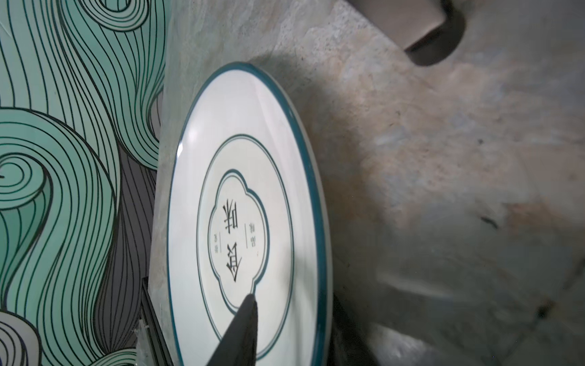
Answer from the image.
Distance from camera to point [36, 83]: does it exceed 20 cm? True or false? true
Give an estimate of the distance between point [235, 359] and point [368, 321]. 4.9 cm
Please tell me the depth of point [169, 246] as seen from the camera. 22.7 cm
